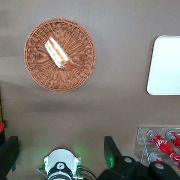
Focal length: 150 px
What two moves in the plane perpendicular to the gripper's axis would put the TCP in line with the sandwich at column 59, row 53?
Left: 3.9 cm / up: 13.0 cm
Given the gripper's current pointing direction, how far ahead of the fingertips is the sandwich at column 59, row 53?
40.4 cm
